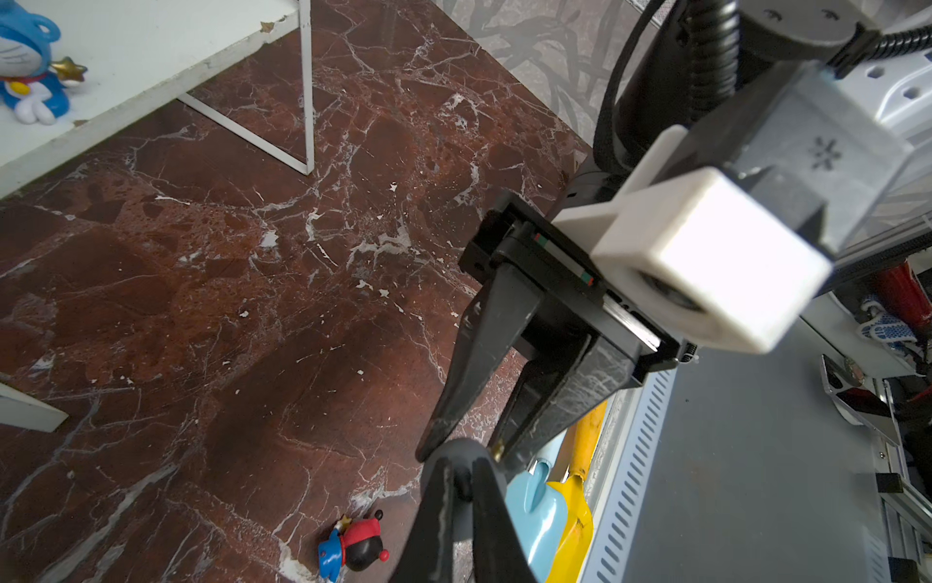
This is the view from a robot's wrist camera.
Is the red-and-blue toy @ (354,549) beyond where the jaws end up after a 4 inches advance along their pointing direction?
=> No
What would it take, sideways and vertically, for the arm to point at the red-and-blue toy @ (354,549)?
=> The sideways and vertical offset from the gripper's axis to the red-and-blue toy @ (354,549) is 3.0 inches to the left and 6.8 inches down.
